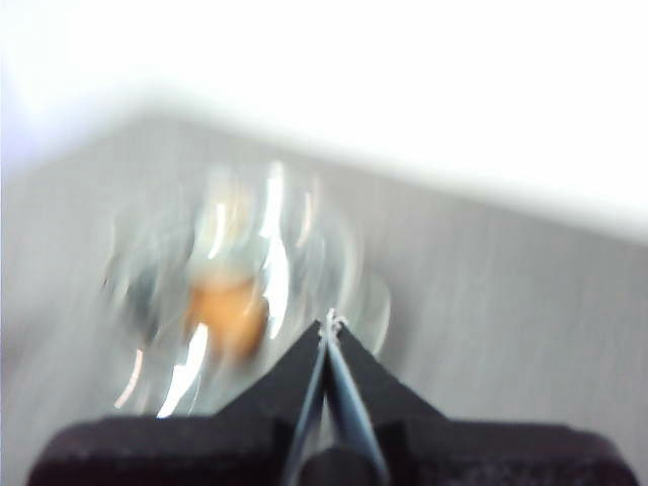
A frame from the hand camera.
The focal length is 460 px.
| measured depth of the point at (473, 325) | 0.53 m |
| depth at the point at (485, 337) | 0.52 m |
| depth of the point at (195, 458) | 0.05 m |
